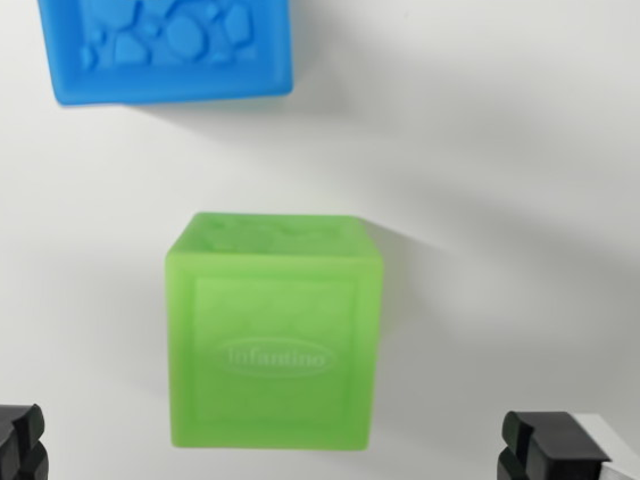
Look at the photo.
From the camera's view, to reach the green cube at (274, 294), which way must the blue cube at (115, 49) travel horizontally?
Answer:
right
In terms of width, is the green cube at (274, 294) smaller than 10 cm? (yes/no)
Answer:
yes
On screen, must the blue cube at (115, 49) move down or up to reach the green cube at (274, 294)?
Answer:
down
